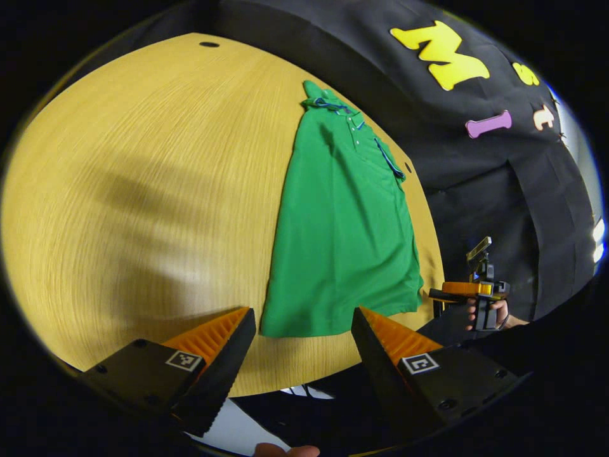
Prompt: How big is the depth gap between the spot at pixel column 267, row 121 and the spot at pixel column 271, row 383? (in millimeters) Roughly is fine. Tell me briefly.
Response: The gap is 100 millimeters.

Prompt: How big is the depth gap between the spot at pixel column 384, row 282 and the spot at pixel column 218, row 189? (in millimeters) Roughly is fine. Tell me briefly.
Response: The gap is 106 millimeters.

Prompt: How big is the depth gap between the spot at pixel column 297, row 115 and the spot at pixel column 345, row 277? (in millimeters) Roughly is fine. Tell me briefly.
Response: The gap is 60 millimeters.

